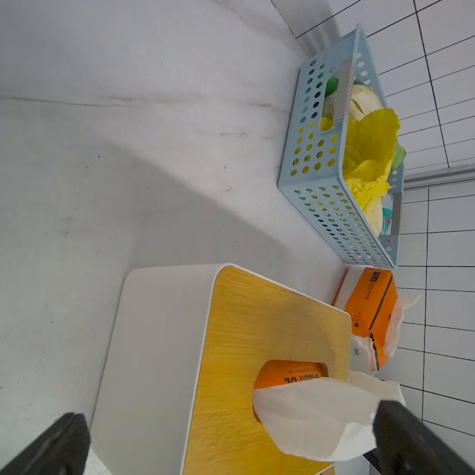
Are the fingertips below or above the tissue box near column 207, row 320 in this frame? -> below
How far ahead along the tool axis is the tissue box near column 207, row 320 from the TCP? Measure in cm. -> 5.5
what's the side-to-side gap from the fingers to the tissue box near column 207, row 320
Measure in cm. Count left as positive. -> 0.4
